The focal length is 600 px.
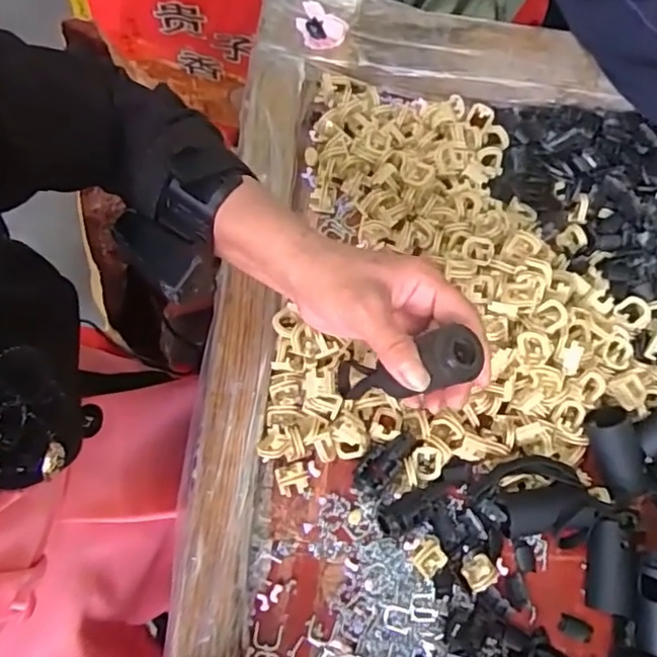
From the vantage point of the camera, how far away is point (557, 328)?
1.437 ft

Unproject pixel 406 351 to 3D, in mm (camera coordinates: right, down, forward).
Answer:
(41, 12, 312)

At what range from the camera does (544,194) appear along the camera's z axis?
0.502m

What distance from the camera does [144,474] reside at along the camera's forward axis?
18.10 inches

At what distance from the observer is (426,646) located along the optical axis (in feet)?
1.342

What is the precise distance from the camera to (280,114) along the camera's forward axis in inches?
19.52

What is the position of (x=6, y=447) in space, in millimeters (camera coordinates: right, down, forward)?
(-137, 51, 256)

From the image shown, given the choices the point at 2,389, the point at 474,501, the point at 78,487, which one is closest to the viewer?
the point at 2,389

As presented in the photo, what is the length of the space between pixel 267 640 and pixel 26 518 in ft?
0.657

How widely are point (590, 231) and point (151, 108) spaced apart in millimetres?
345

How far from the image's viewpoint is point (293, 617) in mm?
414

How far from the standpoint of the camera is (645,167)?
1.653 ft

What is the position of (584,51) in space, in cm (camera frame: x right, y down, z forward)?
(22.0, -23.8, 51.4)

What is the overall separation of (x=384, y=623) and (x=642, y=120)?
457 mm

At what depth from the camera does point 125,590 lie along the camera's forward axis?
450 mm

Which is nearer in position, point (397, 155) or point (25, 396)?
point (25, 396)

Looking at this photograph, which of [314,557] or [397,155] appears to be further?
[397,155]

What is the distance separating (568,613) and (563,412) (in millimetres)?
143

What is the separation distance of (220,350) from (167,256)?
103 millimetres

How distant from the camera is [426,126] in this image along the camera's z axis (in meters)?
0.508

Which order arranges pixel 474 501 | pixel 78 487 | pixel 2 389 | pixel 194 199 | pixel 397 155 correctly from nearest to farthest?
pixel 2 389
pixel 194 199
pixel 78 487
pixel 474 501
pixel 397 155

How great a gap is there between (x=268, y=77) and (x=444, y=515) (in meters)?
0.382

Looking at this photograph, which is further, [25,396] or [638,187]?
[638,187]
